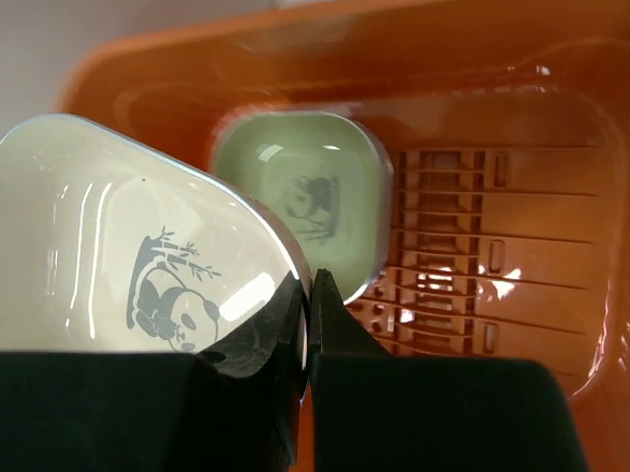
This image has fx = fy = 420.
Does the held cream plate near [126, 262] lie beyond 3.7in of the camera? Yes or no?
yes
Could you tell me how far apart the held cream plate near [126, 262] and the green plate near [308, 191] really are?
6.4in
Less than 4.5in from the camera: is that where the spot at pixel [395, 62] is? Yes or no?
no
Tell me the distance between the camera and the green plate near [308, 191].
13.1in
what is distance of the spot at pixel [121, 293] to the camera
8.0in
